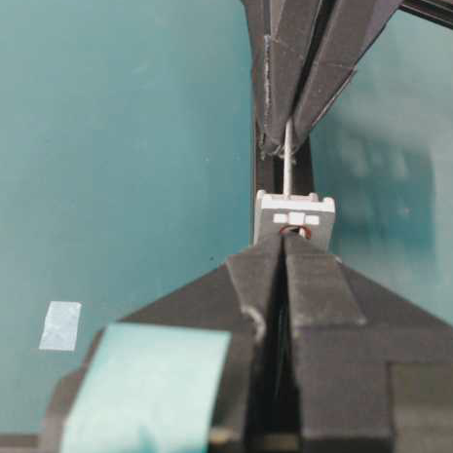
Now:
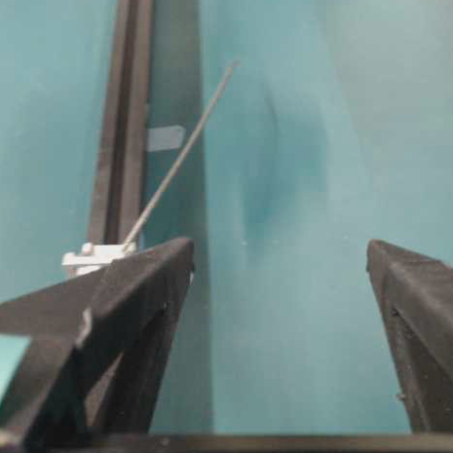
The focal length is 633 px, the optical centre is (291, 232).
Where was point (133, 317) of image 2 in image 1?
on the gripper
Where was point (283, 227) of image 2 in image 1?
[452, 193]
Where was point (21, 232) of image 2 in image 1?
[153, 176]
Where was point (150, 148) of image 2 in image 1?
hidden
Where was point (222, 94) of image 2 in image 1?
hidden
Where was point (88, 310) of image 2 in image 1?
on the gripper
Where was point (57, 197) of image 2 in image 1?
[191, 139]
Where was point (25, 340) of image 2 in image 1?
on the gripper
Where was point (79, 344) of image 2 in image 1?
on the gripper
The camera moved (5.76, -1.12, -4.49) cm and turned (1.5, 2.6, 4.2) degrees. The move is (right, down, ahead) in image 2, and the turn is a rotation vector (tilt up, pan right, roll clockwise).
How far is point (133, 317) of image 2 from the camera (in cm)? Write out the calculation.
In image 1: it moves with the camera, so can't triangulate
Estimated depth ≈ 11.1 cm
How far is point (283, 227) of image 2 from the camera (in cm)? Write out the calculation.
In image 1: (452, 193)
Lens distortion: small
Without the rotation = (452, 193) rotated by (-1.5, -2.6, -4.2) degrees = (419, 199)
Shift in x = 419 - 283 = 136 px
Pixels from centre = 419 - 291 = 128 px
Depth = (focal length · move right - pixels from centre · move ahead) / shift = (633 · 5.76 - 128 · (-4.49)) / 136 = (3646.08 - (-574.72)) / 136 = 4220.8 / 136 = 31.0 cm
